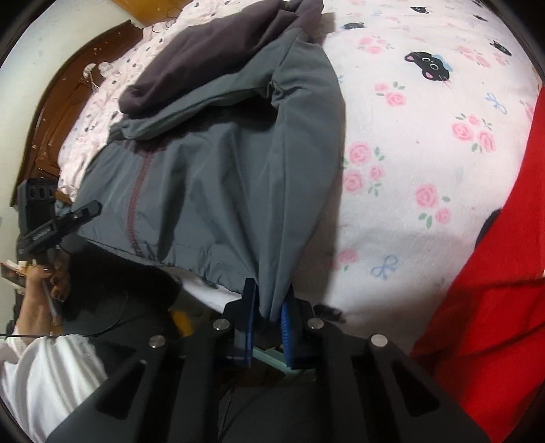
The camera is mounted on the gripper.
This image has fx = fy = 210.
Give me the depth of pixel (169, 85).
Somewhere near 12.5 cm.
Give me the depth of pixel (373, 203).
Somewhere near 8.8 cm.
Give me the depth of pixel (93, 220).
Somewhere near 18.3 cm.
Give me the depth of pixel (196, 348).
Somewhere near 6.1 cm.
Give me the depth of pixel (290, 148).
Somewhere near 9.0 cm.
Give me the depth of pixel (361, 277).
Somewhere near 9.4 cm.
